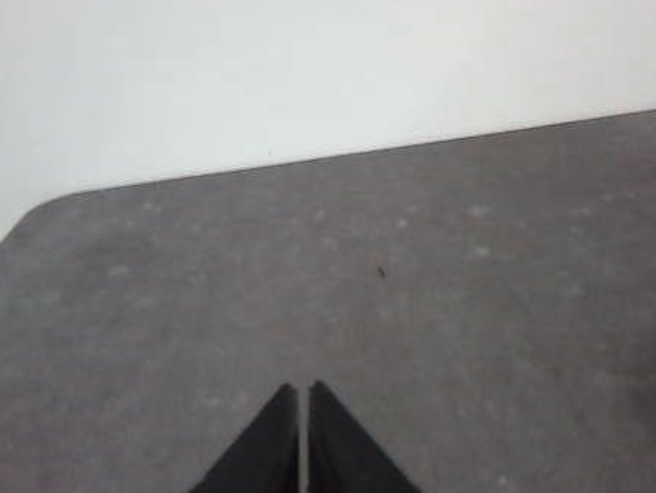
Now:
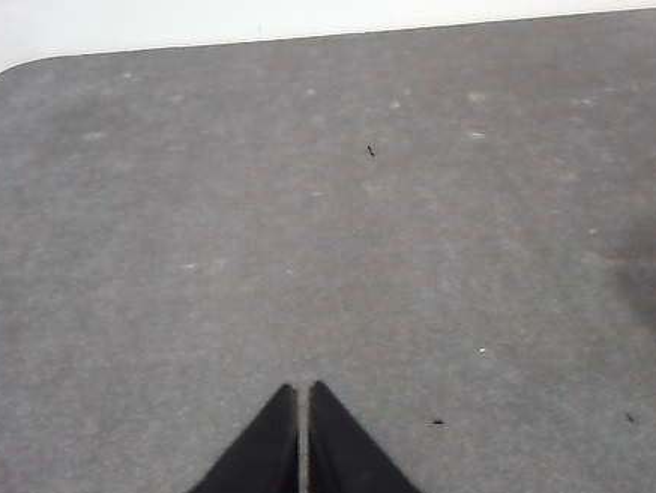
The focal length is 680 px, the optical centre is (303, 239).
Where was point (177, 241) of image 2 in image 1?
[201, 376]
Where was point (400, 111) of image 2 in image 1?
[407, 230]
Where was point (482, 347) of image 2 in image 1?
[502, 478]
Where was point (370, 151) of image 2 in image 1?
[381, 272]
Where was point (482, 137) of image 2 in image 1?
[488, 253]
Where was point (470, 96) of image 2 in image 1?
[473, 211]
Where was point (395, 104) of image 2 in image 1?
[402, 222]
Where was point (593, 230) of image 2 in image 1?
[602, 346]
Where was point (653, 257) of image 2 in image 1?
out of view
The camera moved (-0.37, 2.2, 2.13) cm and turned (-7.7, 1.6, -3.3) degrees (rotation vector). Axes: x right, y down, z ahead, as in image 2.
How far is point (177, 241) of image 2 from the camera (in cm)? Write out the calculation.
Same point in image 1: (201, 376)
Lens distortion: small
Corrected for the turn = (201, 376) rotated by (7.7, -1.6, 3.3) degrees = (178, 277)
Disparity in y = 277 − 241 = 36 px
Pixels from centre = 277 − 239 = 38 px
Depth = (focal length × move down − pixels from centre × move ahead) / disparity = (680 × 2.2 − 38 × 2.13) / 36 = (1496 − 80.94) / 36 = 1415.06 / 36 = 39.3 cm
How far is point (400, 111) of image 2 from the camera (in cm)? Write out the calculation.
Same point in image 1: (407, 230)
Lens distortion: small
Corrected for the turn = (407, 230) rotated by (7.7, -1.6, 3.3) degrees = (392, 144)
Disparity in y = 144 − 111 = 33 px
Pixels from centre = 144 − 239 = -95 px
Depth = (focal length × move down − pixels from centre × move ahead) / disparity = (680 × 2.2 − (-95) × 2.13) / 33 = (1496 − (-202.35)) / 33 = 1698.35 / 33 = 51.5 cm
